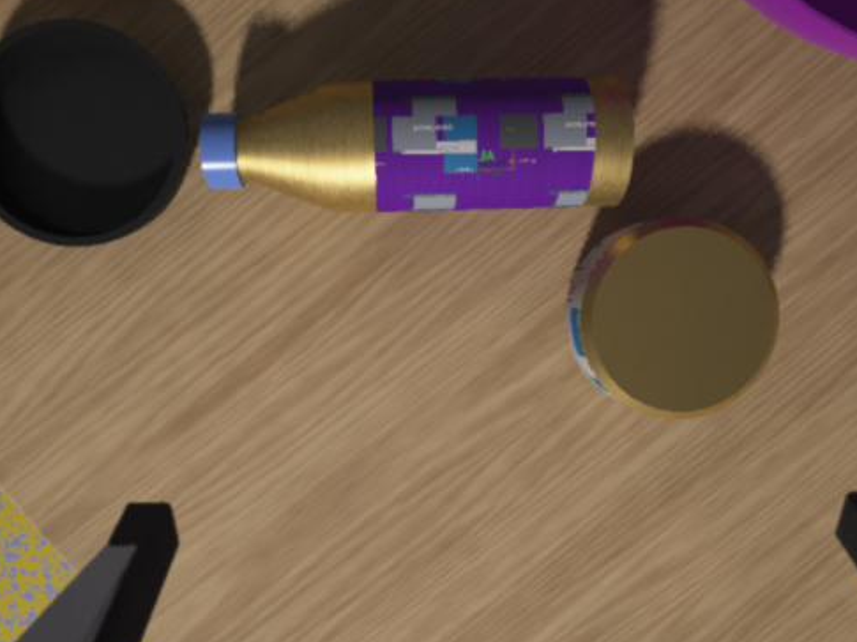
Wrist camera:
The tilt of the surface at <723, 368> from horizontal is 0°.
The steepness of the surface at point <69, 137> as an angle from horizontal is 0°.
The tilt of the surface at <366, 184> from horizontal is 41°.
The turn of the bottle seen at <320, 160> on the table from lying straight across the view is 2°.
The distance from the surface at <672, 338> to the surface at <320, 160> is 16 cm.
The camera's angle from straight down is 6°.
